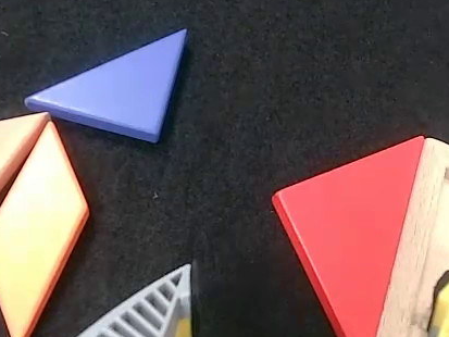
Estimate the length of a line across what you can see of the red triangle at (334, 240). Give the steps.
Actual size ~ 4.0 cm
Endpoints: (284, 228), (394, 256)
Size in pixels = sqrt((394 - 284)**2 + (256 - 228)**2) = 114 px
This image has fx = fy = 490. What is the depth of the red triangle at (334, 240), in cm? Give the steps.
Depth = focal length * actual size / size in pixels = 490 * 4.0 / 114 = 17.2 cm
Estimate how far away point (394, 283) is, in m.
0.172
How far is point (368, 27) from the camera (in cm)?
22.3
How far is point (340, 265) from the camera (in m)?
0.171
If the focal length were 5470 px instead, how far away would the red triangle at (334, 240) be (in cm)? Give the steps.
Depth = focal length * actual size / size in pixels = 5470 * 4.0 / 114 = 191.9 cm
